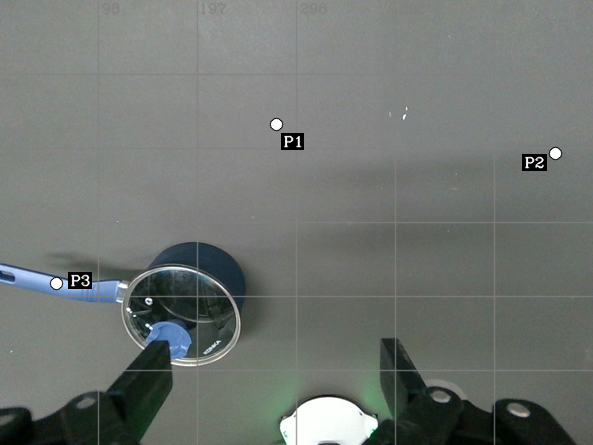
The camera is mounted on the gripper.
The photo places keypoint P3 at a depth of 489 mm.
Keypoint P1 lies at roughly 485 mm from the camera.
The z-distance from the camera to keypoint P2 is 484 mm.
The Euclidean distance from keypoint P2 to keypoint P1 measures 381 mm.
